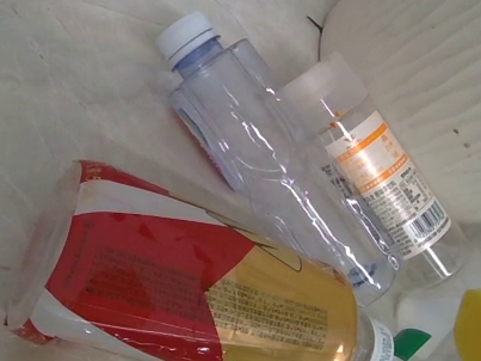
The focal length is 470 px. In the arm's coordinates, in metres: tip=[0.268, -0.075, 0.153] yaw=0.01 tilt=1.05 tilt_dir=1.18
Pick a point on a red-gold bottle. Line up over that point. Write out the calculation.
Red-gold bottle: pixel (201, 286)
Spot straight below the gripper: (86, 338)
Error right in the picture ~ 0.039 m
Error up in the picture ~ 0.020 m
Picture right, in the arm's axes = (cos(yaw), sin(yaw)) = (cos(0.01), sin(0.01)) = (1.000, 0.010)
Picture up, in the arm's axes = (-sin(yaw), cos(yaw)) = (-0.010, 1.000)
Move = error right * picture right + error up * picture up = 0.039 * (1.000, 0.010) + 0.020 * (-0.010, 1.000) = (0.039, 0.020) m
Goal = tip + move = (0.268, -0.075) + (0.039, 0.020) = (0.307, -0.055) m
Length of the move = sqrt(0.039**2 + 0.020**2) = 0.044 m
Lined up before moving (within 0.02 m)? 0.044 >= 0.02, so no
